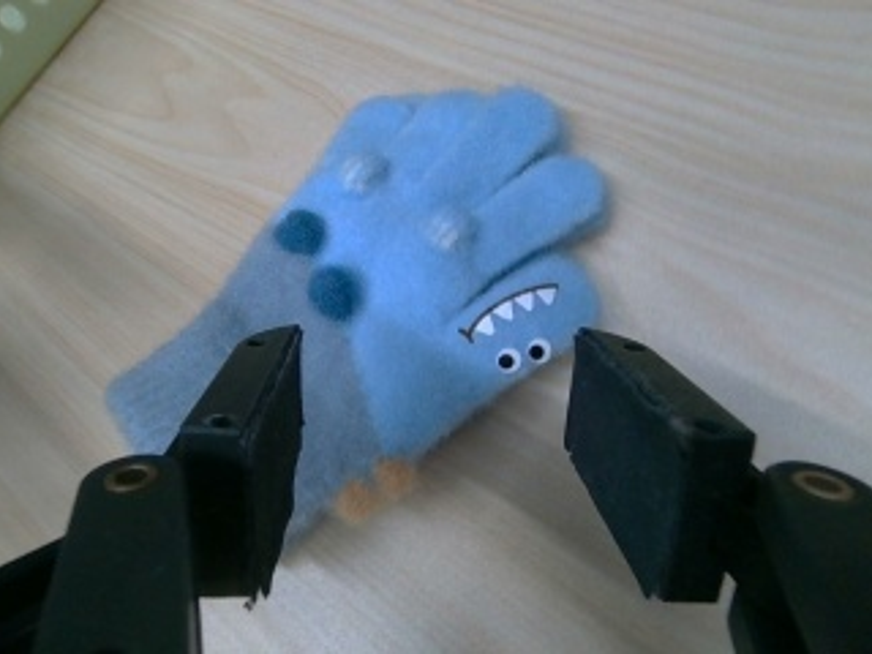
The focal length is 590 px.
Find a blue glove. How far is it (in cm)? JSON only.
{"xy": [415, 273], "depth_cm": 13.9}
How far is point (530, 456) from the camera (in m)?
0.138
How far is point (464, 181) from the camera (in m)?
0.149
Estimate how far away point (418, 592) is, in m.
0.135
